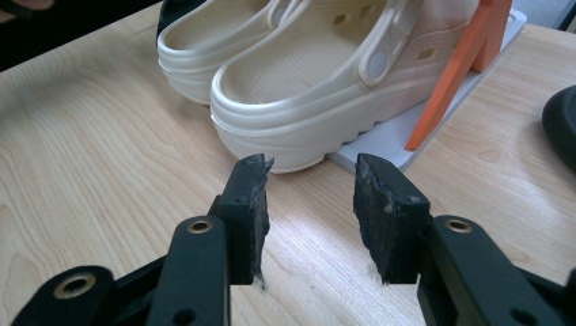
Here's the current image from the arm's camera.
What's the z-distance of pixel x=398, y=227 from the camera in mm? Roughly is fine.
76 mm.
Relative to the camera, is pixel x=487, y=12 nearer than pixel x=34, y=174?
Yes.
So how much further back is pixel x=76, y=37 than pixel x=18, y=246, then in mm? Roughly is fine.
238 mm.
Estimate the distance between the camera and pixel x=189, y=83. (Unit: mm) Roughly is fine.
233 mm.
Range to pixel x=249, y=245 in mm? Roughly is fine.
78 mm.
